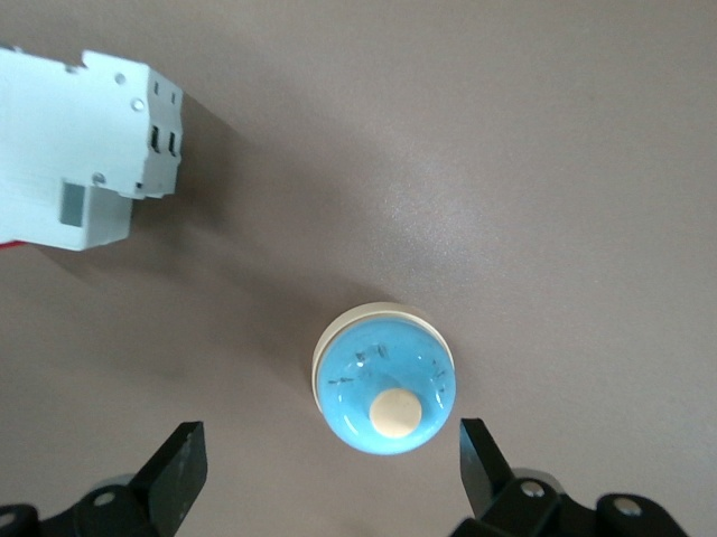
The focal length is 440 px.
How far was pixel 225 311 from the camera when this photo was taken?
19.2 cm

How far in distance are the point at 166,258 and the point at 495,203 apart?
0.146m

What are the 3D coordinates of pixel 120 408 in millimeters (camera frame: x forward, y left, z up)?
(196, 109, -63)

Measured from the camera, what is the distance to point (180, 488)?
0.421 feet

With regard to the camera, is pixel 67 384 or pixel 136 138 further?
pixel 67 384

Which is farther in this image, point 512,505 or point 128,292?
point 128,292

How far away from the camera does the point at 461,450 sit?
14.8 cm

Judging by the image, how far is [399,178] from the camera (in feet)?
0.616

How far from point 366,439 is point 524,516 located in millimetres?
87

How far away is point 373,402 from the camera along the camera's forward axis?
16.5 cm

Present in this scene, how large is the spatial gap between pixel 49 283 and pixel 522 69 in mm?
221

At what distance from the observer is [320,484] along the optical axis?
8.33 inches

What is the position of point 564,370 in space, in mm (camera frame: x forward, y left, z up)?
(211, -99, -49)

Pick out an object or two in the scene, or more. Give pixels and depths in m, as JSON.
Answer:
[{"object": "blue bell", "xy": [387, 379], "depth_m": 0.166}]

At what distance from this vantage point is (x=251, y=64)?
17.4cm

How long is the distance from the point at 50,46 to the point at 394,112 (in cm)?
13.7

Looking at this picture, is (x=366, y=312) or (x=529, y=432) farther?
(x=529, y=432)

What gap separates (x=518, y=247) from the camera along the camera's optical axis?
0.649 ft
